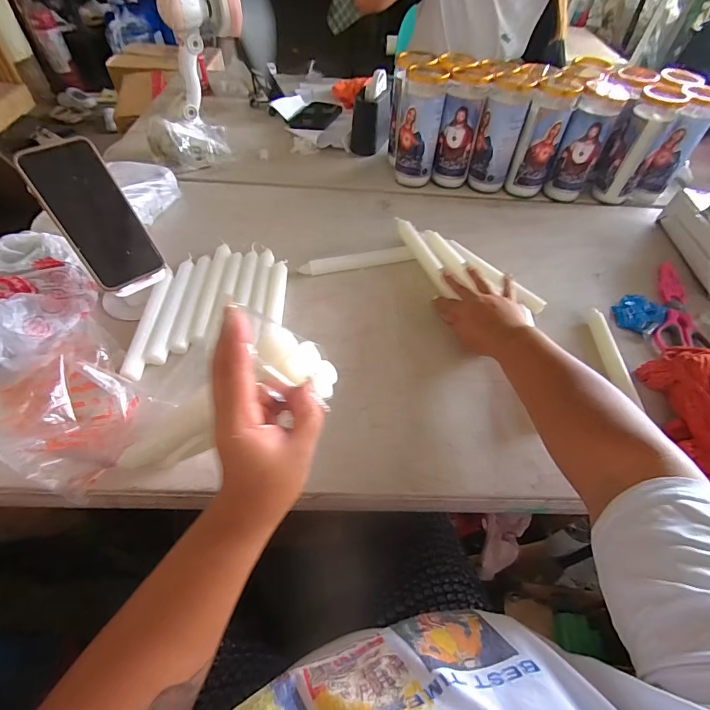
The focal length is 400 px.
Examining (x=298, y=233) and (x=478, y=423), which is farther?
(x=298, y=233)

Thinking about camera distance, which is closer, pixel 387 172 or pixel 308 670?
pixel 308 670

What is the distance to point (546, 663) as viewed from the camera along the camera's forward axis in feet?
0.710

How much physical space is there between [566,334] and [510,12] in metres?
1.215

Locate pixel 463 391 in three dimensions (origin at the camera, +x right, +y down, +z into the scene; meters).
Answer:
(0.135, 0.046, 0.489)

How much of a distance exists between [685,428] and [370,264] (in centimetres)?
46.4

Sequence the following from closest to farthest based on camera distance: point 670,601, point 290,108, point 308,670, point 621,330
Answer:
point 670,601 → point 308,670 → point 621,330 → point 290,108

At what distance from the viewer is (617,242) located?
750 millimetres

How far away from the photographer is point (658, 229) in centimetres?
76.4

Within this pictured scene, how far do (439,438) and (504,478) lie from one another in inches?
3.27

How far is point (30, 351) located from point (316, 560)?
0.455m

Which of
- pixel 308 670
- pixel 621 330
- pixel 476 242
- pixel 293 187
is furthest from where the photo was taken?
pixel 293 187

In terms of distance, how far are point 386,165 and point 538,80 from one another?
311mm

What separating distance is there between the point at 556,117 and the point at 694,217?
30.0 centimetres

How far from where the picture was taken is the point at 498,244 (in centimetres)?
72.6

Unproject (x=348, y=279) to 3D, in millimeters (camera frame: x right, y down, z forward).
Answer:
(-8, -114, 613)

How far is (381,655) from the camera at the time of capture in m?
0.255

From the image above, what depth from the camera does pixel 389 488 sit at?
0.421 metres

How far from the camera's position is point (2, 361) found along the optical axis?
1.507 feet

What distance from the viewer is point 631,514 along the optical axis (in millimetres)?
259

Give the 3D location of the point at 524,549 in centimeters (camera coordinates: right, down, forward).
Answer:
(39.3, 44.9, 88.4)

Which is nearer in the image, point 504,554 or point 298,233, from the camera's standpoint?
point 298,233

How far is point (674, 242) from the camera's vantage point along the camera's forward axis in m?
0.723
